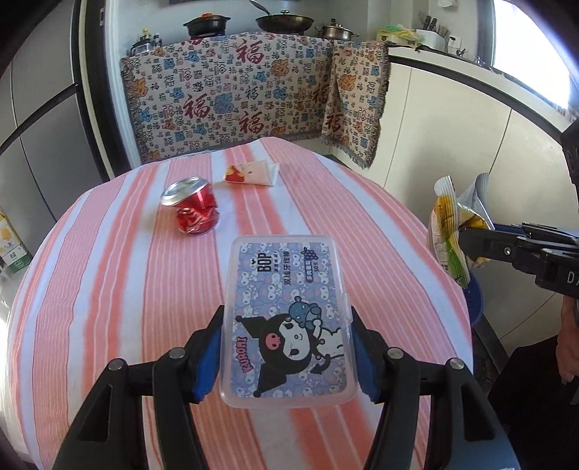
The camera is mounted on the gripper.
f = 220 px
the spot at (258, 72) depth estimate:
73.1 centimetres.
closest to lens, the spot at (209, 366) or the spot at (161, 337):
The spot at (209, 366).
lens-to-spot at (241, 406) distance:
7.6 centimetres.
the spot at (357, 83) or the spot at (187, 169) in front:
The spot at (187, 169).
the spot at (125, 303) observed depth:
17.5 centimetres.
